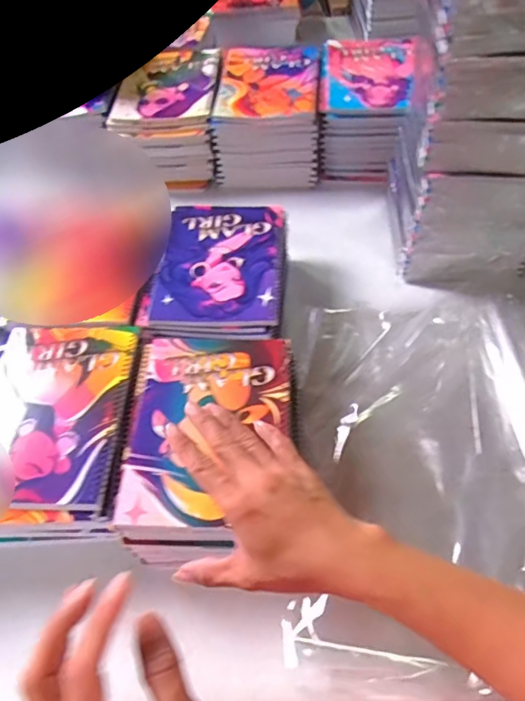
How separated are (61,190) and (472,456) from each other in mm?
647

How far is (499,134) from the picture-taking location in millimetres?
475

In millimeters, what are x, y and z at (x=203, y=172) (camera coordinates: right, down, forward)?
(-90, -272, 755)

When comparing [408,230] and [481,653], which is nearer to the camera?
[481,653]

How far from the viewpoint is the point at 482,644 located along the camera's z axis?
0.284 meters

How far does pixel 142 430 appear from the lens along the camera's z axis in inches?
18.62

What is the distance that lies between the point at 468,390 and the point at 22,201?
0.643m

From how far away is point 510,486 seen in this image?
49.1cm

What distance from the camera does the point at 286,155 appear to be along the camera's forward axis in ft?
2.408

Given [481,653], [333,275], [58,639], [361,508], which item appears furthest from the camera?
[333,275]

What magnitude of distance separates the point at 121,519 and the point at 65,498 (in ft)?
0.191

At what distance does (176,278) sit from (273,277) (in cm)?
11.6

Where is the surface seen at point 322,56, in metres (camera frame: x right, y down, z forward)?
(0.094, -0.456, 0.769)

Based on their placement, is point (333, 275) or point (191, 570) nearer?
point (191, 570)

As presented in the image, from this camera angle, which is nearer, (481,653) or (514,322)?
(481,653)

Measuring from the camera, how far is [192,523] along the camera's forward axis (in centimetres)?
42.2

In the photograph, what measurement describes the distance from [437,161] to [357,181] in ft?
0.849

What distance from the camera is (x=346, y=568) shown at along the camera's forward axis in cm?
30.5

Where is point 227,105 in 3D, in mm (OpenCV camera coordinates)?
(-51, -351, 710)

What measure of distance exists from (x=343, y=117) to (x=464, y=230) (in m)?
0.254

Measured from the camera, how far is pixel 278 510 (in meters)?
0.322

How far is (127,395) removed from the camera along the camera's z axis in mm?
497

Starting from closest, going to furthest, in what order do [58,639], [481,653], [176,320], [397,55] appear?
[58,639], [481,653], [176,320], [397,55]
